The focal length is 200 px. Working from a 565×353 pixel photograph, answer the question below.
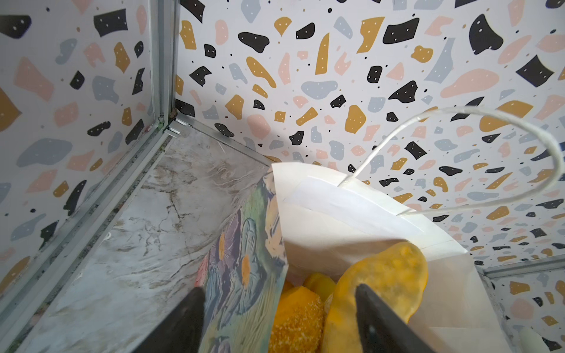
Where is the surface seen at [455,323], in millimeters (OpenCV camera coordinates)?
(157, 115, 174)

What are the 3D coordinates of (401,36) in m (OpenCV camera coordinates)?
(0.183, -0.205, 0.293)

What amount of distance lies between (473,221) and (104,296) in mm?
851

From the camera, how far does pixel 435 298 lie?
7.62 inches

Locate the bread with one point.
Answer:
[382, 284]

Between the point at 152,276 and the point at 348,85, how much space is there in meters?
0.432

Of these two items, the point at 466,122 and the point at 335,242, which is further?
the point at 466,122

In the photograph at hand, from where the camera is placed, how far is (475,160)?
42.8 cm

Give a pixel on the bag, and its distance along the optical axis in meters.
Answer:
(336, 214), 0.192 meters

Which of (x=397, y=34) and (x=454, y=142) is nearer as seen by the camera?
(x=397, y=34)

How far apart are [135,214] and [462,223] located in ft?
2.693

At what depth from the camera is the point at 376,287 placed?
0.180 metres

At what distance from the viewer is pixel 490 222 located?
56.0 cm

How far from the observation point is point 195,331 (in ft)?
0.270

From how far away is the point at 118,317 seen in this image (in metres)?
0.252

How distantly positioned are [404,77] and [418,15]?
81 mm

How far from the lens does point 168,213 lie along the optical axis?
1.097 ft

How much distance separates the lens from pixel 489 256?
686mm

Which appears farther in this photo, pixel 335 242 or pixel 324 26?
pixel 324 26
